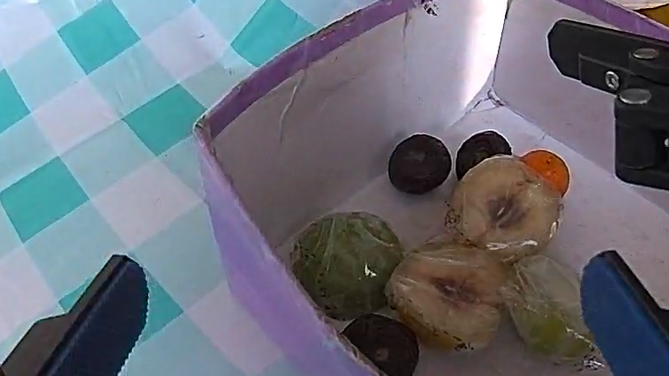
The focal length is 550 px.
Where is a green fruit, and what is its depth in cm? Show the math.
Location: (341, 256)
Opposite edges: (319, 220), (383, 306)
Size in the image = √((383 - 319)² + (306 - 220)²) = 107 px
Real size ≈ 5.6 cm
Distance = focal length · real size / size in the image = 550 · 5.6 / 107 = 28.8 cm
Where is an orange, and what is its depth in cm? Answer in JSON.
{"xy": [546, 164], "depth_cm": 31.7}
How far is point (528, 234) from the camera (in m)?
0.28
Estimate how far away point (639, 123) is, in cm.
10.9
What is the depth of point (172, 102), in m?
0.40
